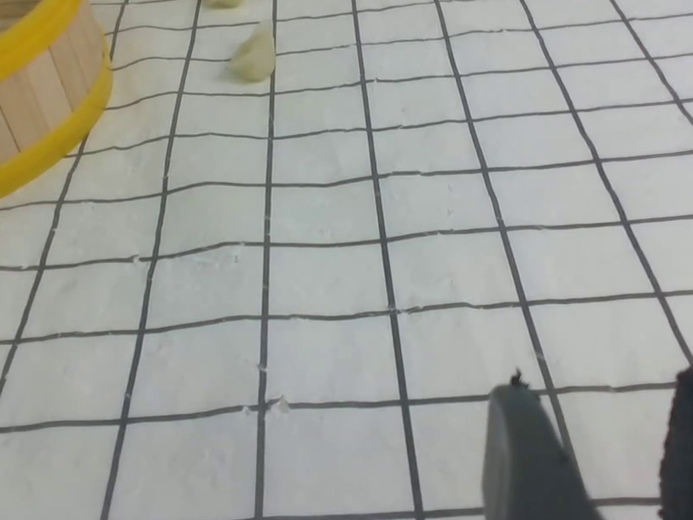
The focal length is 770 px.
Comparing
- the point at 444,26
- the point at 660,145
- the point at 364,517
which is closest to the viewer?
the point at 364,517

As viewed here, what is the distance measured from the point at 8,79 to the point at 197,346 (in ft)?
0.504

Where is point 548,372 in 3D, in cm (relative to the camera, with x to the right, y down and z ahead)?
(6.7, 3.8, 26.4)

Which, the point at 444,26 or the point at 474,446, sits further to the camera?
the point at 444,26

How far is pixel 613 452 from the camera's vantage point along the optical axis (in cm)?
24.2

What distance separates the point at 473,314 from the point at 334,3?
0.259 m

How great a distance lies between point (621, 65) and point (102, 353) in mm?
285

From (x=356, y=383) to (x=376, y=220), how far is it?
0.084 m

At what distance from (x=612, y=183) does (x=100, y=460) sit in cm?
22.9

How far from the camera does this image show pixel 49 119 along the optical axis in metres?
0.360

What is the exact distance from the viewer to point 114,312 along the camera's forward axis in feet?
0.978

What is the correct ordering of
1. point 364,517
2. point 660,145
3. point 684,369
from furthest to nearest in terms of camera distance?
point 660,145 > point 684,369 > point 364,517

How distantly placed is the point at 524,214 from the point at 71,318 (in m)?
0.186

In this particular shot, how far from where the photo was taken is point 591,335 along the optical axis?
0.275 metres

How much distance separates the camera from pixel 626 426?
0.813ft

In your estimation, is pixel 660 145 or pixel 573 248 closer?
pixel 573 248

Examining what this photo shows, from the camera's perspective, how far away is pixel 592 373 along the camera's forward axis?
0.263 metres

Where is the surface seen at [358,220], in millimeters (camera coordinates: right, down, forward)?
(5, -17, 326)

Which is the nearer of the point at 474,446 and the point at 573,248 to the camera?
the point at 474,446

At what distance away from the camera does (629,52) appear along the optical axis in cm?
40.2

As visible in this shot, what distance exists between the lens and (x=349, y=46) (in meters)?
0.431

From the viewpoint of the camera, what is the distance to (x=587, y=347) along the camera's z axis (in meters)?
0.271

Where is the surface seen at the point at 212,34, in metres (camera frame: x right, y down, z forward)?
(-0.079, -0.133, 0.452)
